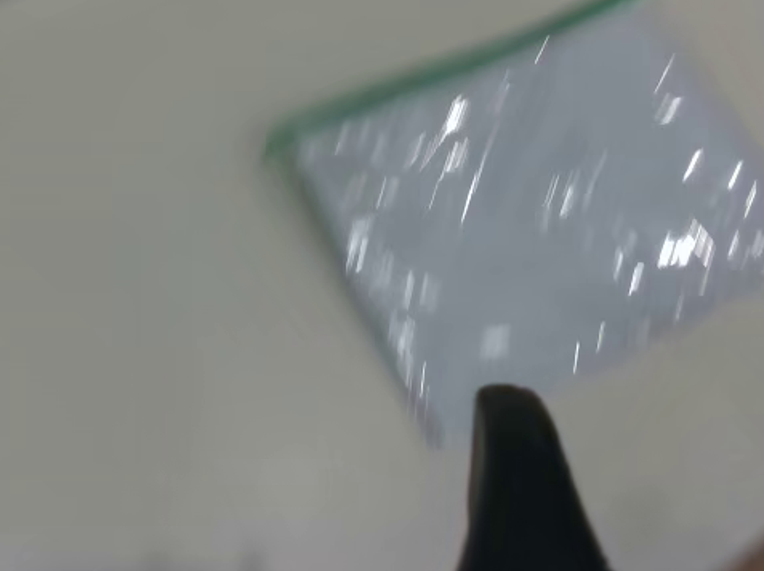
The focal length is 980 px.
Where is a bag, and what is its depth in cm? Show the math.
Location: (540, 202)
Endpoints: (465, 52), (627, 357)
Apparent size = sqrt((627 - 465)^2 + (357 - 52)^2) = 345 px
True size ≈ 23.8 cm
Distance from the camera = focal length * true size / apparent size = 980 * 23.8 / 345 = 67.6 cm
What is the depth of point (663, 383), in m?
0.64
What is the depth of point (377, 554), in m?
0.58
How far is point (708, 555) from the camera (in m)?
0.60
